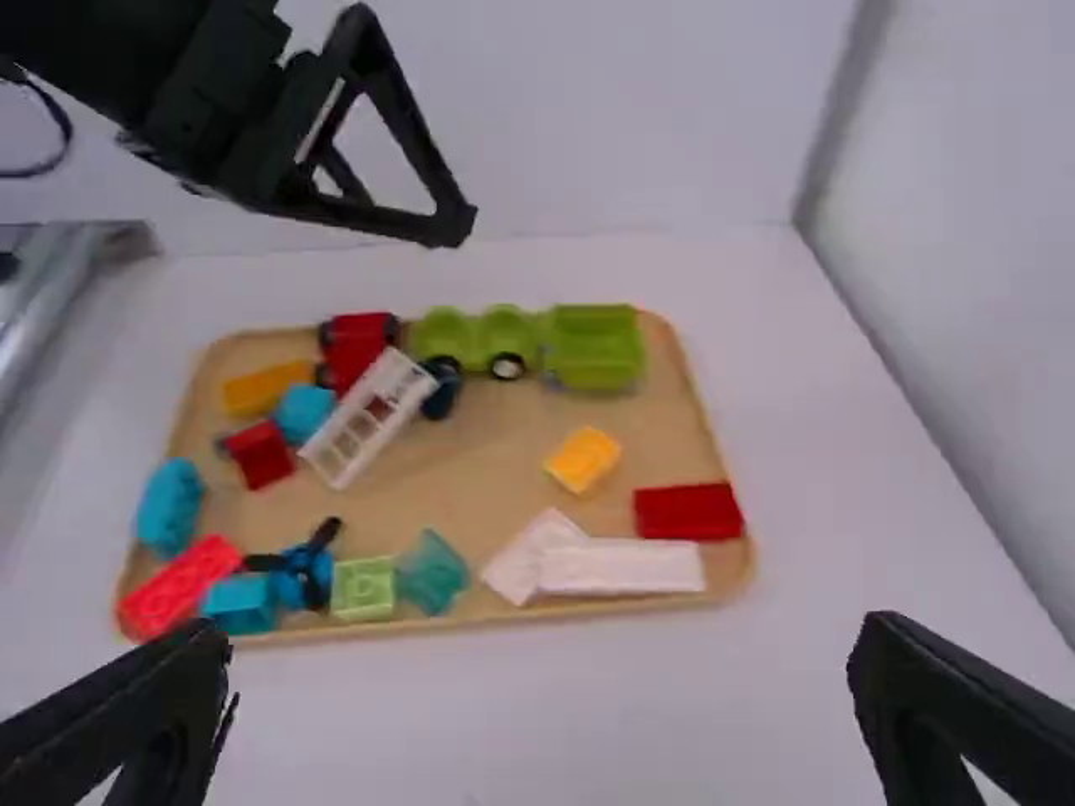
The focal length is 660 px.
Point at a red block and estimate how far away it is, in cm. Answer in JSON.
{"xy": [687, 512], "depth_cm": 40.9}
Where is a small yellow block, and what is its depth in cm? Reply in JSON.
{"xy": [585, 459], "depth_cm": 43.9}
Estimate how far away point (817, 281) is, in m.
0.62
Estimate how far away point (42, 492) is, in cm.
44.3
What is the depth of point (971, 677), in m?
0.07
